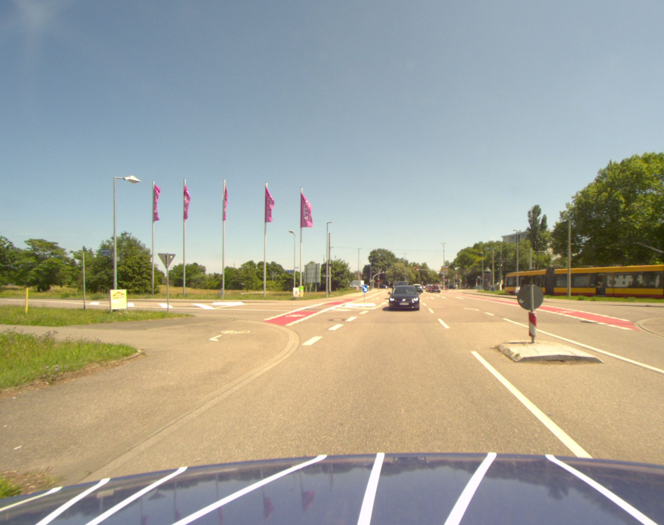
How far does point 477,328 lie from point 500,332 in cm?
123

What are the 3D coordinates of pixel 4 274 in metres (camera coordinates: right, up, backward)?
(-33.56, -1.58, -40.17)

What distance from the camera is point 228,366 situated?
695cm

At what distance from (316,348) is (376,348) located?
1.63 m

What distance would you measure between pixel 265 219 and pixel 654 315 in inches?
1280

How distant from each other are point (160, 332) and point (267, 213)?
993 inches

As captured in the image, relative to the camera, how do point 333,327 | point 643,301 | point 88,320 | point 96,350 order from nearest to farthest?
point 96,350
point 333,327
point 88,320
point 643,301

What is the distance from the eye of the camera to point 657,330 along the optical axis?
1014cm

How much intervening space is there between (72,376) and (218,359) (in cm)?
238

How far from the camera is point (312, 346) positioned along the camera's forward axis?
361 inches

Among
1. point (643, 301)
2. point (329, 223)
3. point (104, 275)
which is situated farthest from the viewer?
point (104, 275)

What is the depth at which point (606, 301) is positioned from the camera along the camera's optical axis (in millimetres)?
24026

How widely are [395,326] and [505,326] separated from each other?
163 inches

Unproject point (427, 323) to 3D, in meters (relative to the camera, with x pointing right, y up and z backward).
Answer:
(4.10, -2.56, -13.33)

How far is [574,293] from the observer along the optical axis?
1269 inches

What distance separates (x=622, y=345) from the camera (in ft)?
25.6

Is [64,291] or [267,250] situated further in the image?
[64,291]

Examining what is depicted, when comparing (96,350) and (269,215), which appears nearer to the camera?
(96,350)

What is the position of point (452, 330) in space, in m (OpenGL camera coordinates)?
(4.30, -2.42, -11.00)

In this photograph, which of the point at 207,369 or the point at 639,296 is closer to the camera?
the point at 207,369

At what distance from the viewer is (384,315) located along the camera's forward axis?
1706cm

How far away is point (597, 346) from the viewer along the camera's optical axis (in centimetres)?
766

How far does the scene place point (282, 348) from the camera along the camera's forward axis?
352 inches
